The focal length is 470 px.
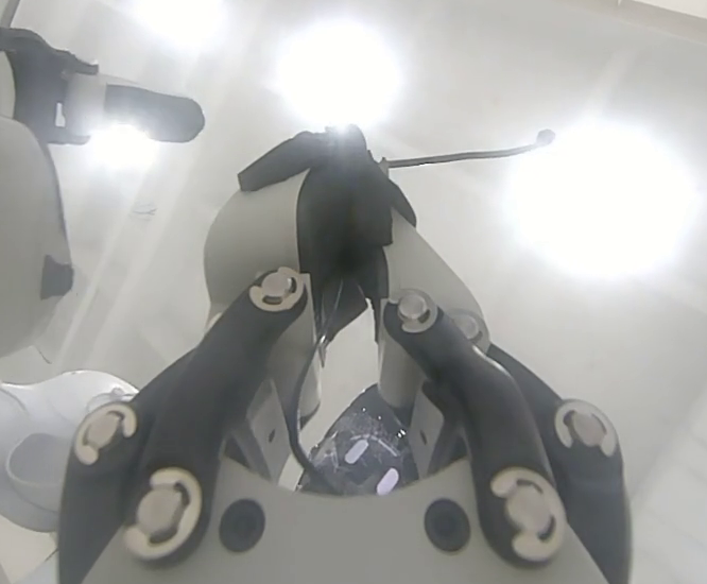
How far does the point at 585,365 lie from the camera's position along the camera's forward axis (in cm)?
540.0

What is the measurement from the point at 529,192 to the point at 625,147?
42.62 inches

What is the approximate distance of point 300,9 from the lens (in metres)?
5.09

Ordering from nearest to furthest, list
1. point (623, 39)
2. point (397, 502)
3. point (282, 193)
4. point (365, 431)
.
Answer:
1. point (397, 502)
2. point (282, 193)
3. point (365, 431)
4. point (623, 39)

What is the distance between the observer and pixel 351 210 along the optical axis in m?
0.12

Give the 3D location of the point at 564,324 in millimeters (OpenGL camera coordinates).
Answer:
(2315, -282, -5373)

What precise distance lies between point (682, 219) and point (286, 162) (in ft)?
19.20

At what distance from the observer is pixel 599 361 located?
5.35m

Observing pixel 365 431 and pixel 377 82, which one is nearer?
pixel 365 431

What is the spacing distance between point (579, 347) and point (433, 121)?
2.95 metres

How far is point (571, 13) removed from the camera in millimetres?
4504

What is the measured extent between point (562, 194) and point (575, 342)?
160.8 cm

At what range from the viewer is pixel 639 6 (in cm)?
428.1

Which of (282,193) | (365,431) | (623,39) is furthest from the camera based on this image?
(623,39)

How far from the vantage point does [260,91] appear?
511.7 cm

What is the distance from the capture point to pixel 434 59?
500.3 cm

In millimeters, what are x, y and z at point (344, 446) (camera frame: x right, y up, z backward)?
(-10, -178, -642)

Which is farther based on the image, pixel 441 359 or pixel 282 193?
pixel 282 193

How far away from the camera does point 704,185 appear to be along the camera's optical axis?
4.67 m

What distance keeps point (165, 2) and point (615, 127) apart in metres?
5.34

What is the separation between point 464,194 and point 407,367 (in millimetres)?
5553

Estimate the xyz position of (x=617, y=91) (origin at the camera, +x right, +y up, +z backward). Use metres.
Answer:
(2.807, 2.132, -4.648)

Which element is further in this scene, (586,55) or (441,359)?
(586,55)
